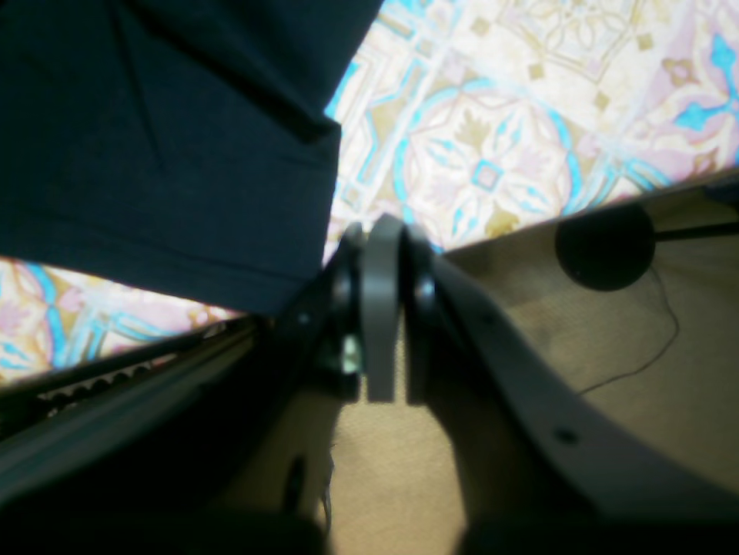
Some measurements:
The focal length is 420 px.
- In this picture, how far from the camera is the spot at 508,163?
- 197 mm
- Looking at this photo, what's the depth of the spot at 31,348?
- 202 mm
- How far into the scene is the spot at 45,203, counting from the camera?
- 199 mm
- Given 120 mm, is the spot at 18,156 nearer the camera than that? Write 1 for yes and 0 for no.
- 0
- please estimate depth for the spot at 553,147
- 196 mm
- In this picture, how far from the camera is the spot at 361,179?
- 198 mm
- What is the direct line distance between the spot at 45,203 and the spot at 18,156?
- 24 mm
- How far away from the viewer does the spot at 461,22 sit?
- 195 mm
